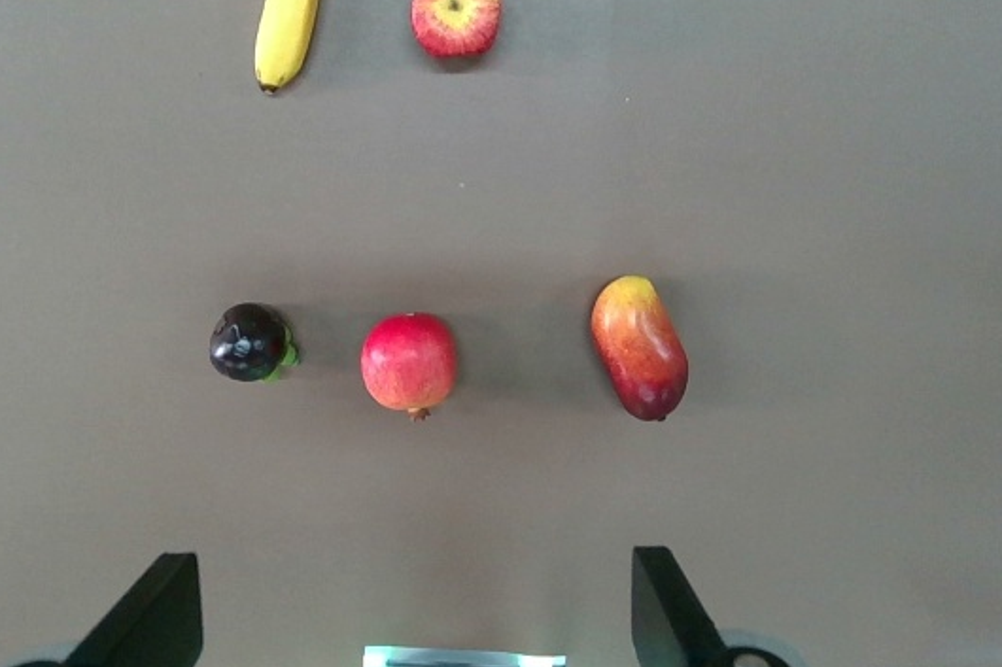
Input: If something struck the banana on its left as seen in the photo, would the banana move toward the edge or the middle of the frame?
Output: the middle
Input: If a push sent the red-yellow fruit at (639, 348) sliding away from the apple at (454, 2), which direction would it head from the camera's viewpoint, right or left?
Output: right
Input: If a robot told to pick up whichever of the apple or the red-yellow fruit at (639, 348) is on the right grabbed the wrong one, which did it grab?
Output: the apple
